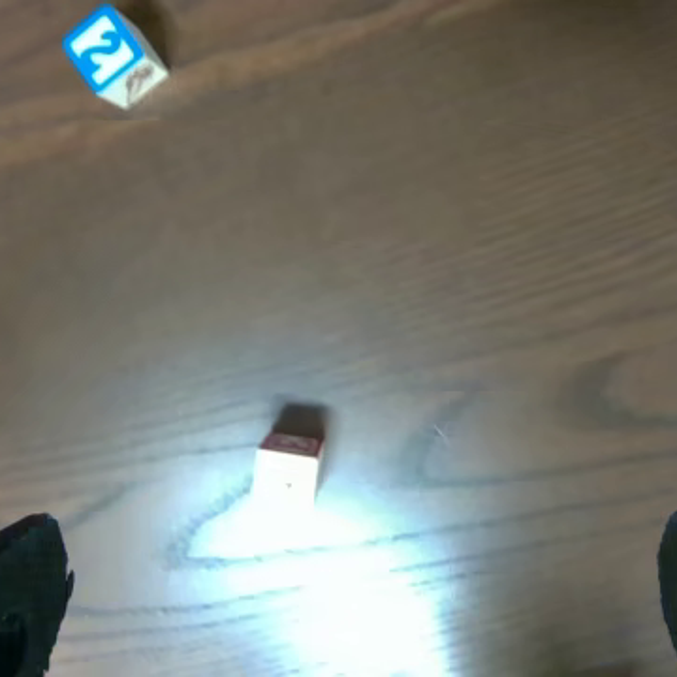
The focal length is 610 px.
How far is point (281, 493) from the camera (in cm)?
29.8
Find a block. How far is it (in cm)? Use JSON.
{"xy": [110, 53], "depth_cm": 27.4}
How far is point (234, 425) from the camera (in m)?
0.327
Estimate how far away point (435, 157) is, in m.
0.299
